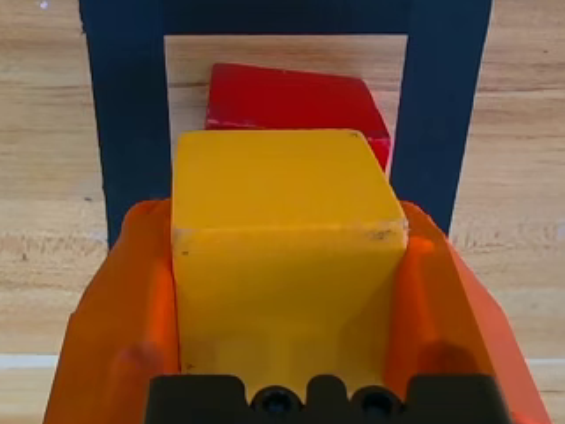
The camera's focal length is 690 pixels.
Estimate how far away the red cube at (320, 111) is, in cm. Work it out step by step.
Physical size ~ 4.4 cm
Opposite edges: (209, 86), (386, 127)
Apparent size = sqrt((386 - 209)**2 + (127 - 86)**2) = 182 px
Depth = focal length * physical size / apparent size = 690 * 4.4 / 182 = 16.7 cm
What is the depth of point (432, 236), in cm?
12.5
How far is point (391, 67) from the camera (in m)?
0.180
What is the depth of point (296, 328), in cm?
12.6
